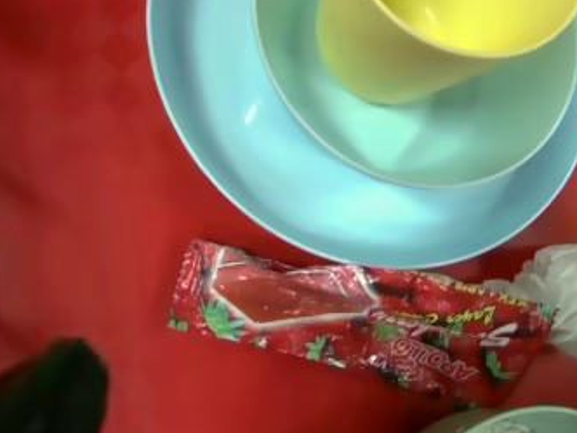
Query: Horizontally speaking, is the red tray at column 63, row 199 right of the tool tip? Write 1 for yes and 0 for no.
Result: 0
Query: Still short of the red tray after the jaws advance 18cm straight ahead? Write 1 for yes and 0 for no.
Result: 0
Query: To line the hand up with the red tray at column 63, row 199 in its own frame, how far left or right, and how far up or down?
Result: left 10.8cm, down 2.4cm
